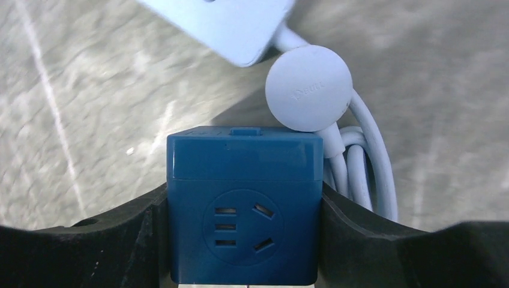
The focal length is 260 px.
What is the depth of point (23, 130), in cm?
17.9
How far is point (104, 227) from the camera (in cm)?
6.7
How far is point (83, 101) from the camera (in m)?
0.166
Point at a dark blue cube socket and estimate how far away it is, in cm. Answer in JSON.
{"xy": [244, 176], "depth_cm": 9.6}
